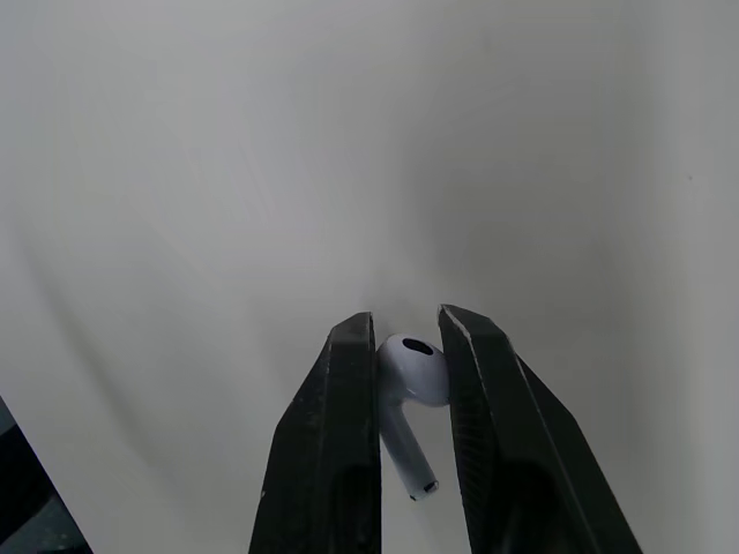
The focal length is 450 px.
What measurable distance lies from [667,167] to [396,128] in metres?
0.061

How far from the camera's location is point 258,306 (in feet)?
0.405

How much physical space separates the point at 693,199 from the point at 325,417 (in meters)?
0.095

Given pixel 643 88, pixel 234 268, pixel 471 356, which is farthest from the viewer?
pixel 234 268

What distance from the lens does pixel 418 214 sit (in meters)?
0.108

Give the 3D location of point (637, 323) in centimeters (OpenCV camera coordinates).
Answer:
(6.6, 1.1, 11.1)

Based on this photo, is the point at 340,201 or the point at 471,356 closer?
the point at 471,356

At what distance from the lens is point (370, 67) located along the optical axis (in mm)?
98

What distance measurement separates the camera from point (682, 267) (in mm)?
106

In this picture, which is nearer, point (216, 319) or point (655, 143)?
point (655, 143)

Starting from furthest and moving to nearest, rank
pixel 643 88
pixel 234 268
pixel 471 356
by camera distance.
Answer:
1. pixel 234 268
2. pixel 643 88
3. pixel 471 356

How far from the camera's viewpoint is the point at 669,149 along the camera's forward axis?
0.098 m

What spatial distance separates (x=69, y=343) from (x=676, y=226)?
172mm

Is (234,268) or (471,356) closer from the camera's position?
(471,356)

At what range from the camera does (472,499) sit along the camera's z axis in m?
0.071

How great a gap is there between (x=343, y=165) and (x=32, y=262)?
99mm

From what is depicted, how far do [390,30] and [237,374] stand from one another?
10.0 cm

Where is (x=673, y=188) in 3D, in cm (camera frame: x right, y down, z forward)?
(6.8, -2.0, 10.0)

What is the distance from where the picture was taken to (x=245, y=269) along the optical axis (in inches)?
4.74

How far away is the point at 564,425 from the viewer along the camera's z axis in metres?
0.065

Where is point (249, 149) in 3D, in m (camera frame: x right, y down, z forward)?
(-0.030, -0.031, 0.109)

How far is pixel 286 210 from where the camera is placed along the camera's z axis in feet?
0.370

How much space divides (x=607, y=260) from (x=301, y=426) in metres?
0.082
